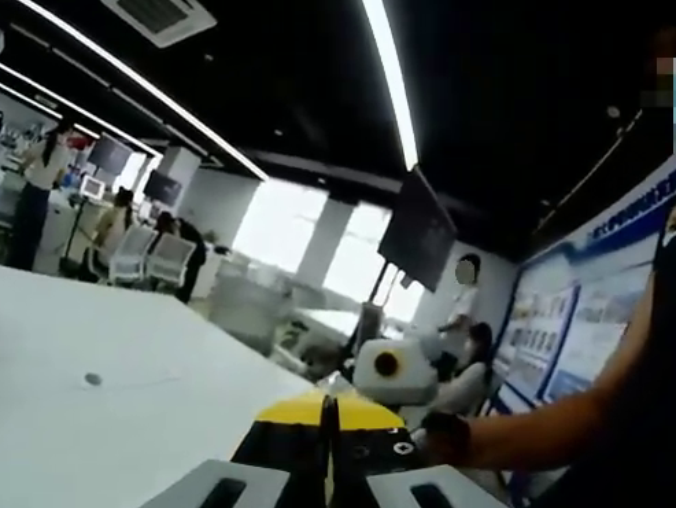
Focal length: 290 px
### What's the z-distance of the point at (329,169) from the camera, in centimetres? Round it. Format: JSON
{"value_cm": 463}

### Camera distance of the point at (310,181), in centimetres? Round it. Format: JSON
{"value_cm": 571}

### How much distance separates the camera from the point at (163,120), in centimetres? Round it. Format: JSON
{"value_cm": 438}

